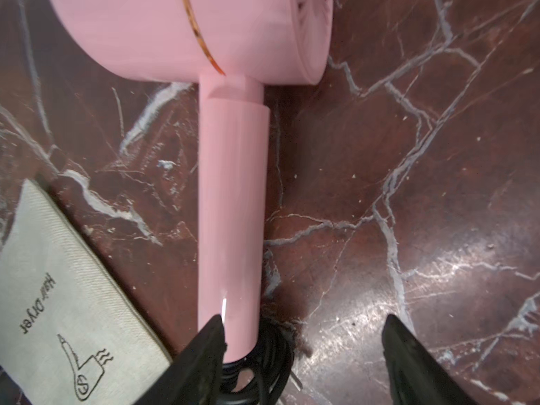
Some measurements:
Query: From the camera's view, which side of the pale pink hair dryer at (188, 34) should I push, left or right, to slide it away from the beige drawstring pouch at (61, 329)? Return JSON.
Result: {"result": "left"}
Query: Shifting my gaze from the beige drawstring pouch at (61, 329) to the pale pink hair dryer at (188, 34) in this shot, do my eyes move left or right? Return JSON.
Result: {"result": "right"}
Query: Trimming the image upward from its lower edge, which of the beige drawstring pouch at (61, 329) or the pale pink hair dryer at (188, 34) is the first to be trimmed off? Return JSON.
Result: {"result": "the beige drawstring pouch"}
